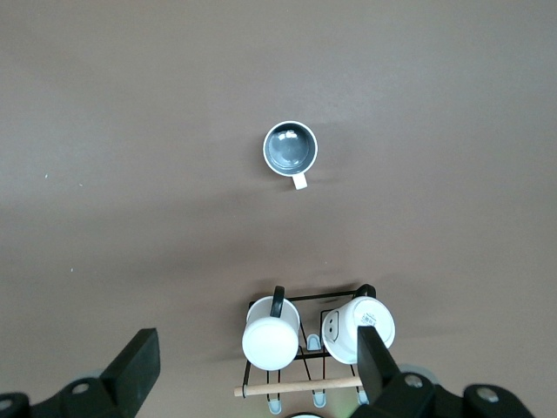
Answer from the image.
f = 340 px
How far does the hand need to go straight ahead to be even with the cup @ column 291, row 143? About 42.7 cm, forward only.
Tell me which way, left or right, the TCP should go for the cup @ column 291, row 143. Right, no doubt.
